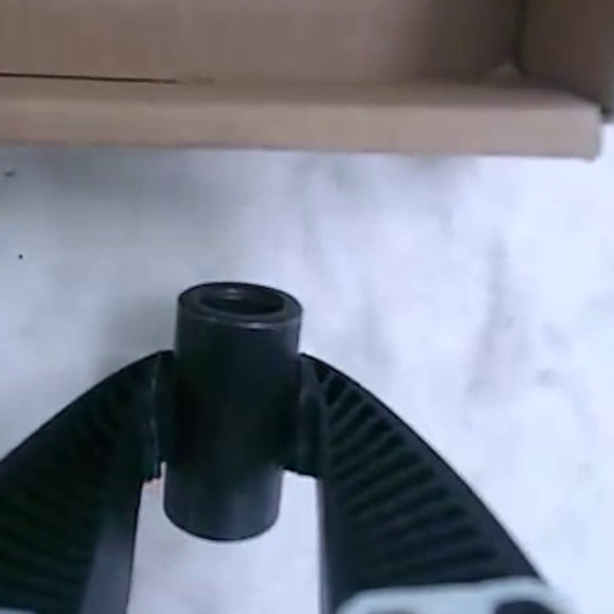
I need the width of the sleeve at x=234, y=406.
18 millimeters
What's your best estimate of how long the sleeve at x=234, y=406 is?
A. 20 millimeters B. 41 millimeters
B
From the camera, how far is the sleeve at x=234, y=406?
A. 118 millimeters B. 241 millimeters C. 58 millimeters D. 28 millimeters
A
